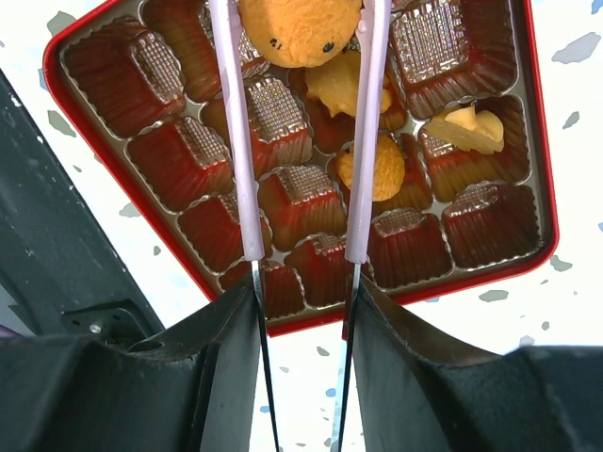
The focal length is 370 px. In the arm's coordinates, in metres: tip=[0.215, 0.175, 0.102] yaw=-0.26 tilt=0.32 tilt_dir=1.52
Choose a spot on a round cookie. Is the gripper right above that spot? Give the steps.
Round cookie: at (301, 27)
Spot straight below the gripper: (317, 180)
Error right in the picture ~ -0.004 m
Error up in the picture ~ 0.087 m
Picture right, in the arm's axes = (cos(yaw), sin(yaw)) = (cos(-0.26), sin(-0.26)) = (0.966, -0.257)
Picture up, in the arm's axes = (-sin(yaw), cos(yaw)) = (0.257, 0.966)
Move = error right * picture right + error up * picture up = -0.004 * (0.966, -0.257) + 0.087 * (0.257, 0.966) = (0.018, 0.085) m
Target = tip + move = (0.215, 0.175) + (0.018, 0.085) = (0.233, 0.260) m
Length of the move = sqrt(0.018**2 + 0.085**2) = 0.087 m
Lined up (within 0.02 m)? 0.087 >= 0.02, so no
